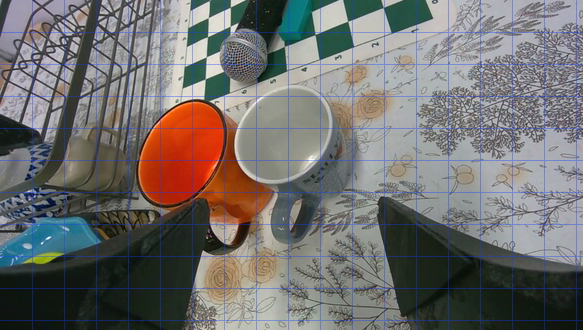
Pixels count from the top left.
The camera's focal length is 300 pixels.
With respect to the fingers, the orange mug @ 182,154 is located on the left.
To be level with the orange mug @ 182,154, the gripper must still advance 102 mm.
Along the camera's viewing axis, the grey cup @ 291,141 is 237 mm out.
